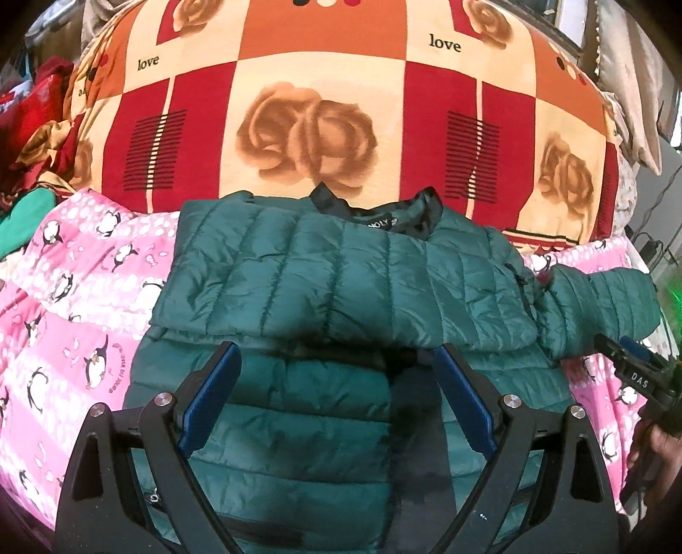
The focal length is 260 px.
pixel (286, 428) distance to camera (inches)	6.1
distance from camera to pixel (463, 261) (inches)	11.5
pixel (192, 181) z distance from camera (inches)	13.3
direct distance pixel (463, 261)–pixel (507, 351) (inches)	4.7
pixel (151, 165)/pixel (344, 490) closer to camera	pixel (344, 490)
